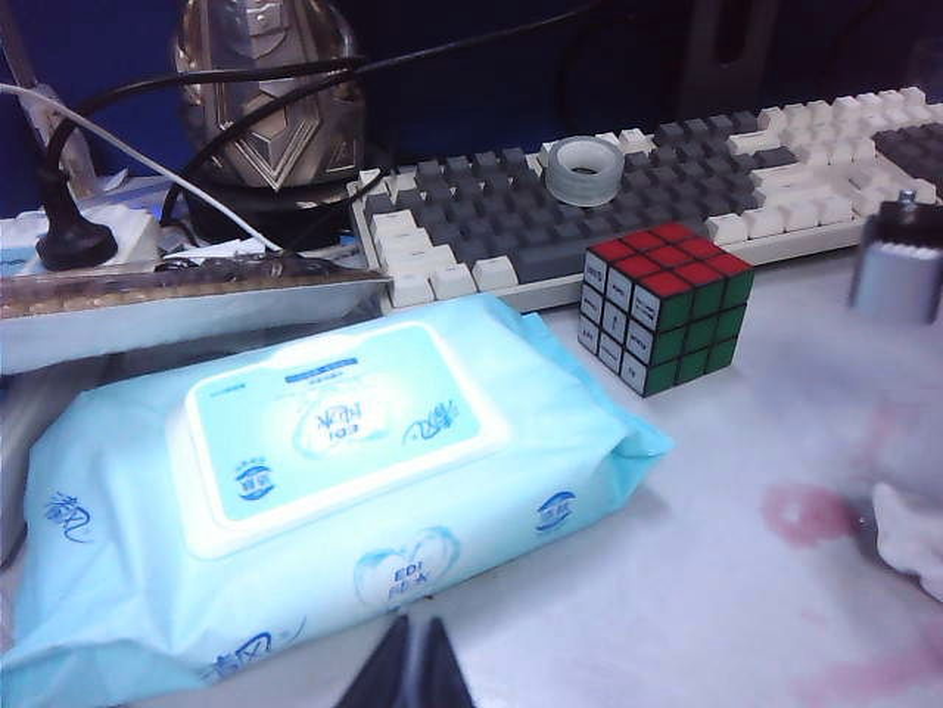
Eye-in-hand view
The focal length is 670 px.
Input: Which direction of camera yaw, left or right, would bring the keyboard @ x=781, y=183 closer to the middle of the image?
Output: Right
Input: As the wrist camera sees it, which direction, left or right, brings the gripper toward contact with the tape roll @ x=594, y=183?
Output: Right
Input: Which side of the keyboard @ x=781, y=183 do I nudge, right or left, so it ends up closer to the middle of the image?
Output: Right
